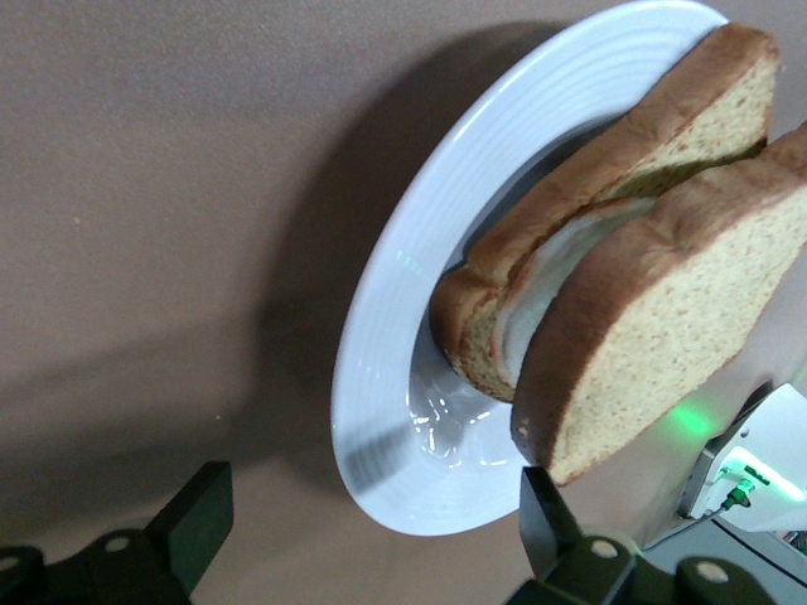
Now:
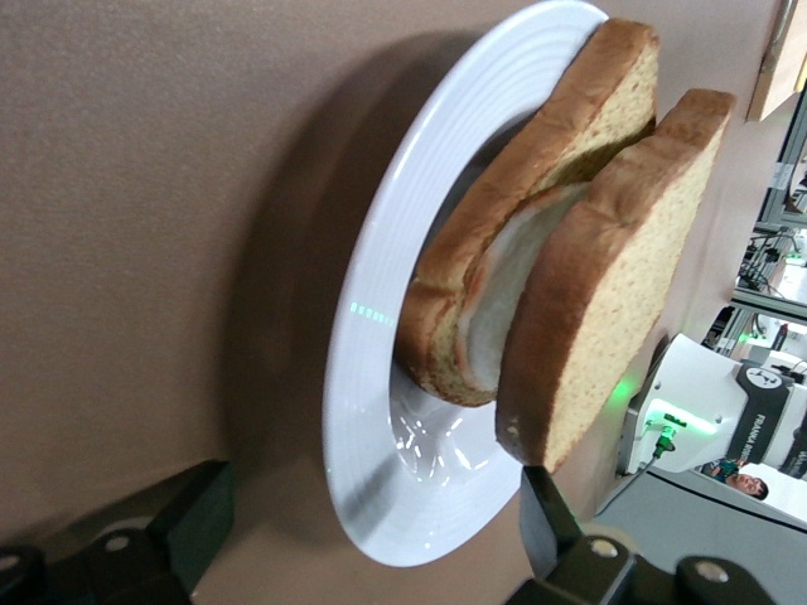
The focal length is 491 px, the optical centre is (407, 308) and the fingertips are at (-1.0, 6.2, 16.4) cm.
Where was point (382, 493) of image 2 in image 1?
[387, 459]
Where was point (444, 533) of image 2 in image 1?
[451, 514]
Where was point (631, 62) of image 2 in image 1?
[737, 74]
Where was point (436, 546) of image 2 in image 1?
[441, 523]
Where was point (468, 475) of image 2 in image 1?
[486, 467]
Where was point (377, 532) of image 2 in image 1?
[376, 493]
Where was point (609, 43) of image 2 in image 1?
[718, 51]
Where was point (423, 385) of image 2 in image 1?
[455, 368]
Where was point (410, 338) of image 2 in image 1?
[447, 321]
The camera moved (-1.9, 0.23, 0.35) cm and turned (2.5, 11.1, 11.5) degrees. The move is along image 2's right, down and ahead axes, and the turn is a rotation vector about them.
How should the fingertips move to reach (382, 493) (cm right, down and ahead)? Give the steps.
In image 1: (387, 459)
Lens distortion: small
Without the rotation = (387, 459) rotated by (-2.5, -11.1, -11.5) degrees = (324, 497)
Parallax in x = 324 - 382 = -58 px
Pixels from centre = 324 - 407 = -83 px
Depth = (focal length × move right - pixels from centre × move ahead) / parallax = (491 × (-1.9) - (-83) × 0.35) / (-58) = (-932.9 - (-29.05)) / (-58) = -903.85 / (-58) = 15.6 cm
Right of the camera = (x - centre x) × depth / focal length = (382 - 407) × 15.6 / 491 = -0.8 cm
Down from the camera = (y - centre y) × depth / focal length = (493 - 308) × 15.6 / 491 = 5.9 cm
Offset = (right, down, depth) - fingertips = (-0.8, 5.9, 15.6) - (-1.0, 6.2, 16.4) = (0.2, -0.3, -0.8) cm
Between the fingers? yes
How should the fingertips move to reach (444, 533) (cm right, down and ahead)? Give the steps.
In image 1: (451, 514)
Lens distortion: small
Without the rotation = (451, 514) rotated by (-2.5, -11.1, -11.5) degrees = (399, 535)
Parallax in x = 399 - 444 = -45 px
Pixels from centre = 399 - 407 = -8 px
Depth = (focal length × move right - pixels from centre × move ahead) / parallax = (491 × (-1.9) - (-8) × 0.35) / (-45) = (-932.9 - (-2.8)) / (-45) = -930.1 / (-45) = 20.7 cm
Right of the camera = (x - centre x) × depth / focal length = (444 - 407) × 20.7 / 491 = 1.6 cm
Down from the camera = (y - centre y) × depth / focal length = (533 - 308) × 20.7 / 491 = 9.5 cm
Offset = (right, down, depth) - fingertips = (1.6, 9.5, 20.7) - (-1.0, 6.2, 16.4) = (2.6, 3.3, 4.3) cm
Between the fingers? no
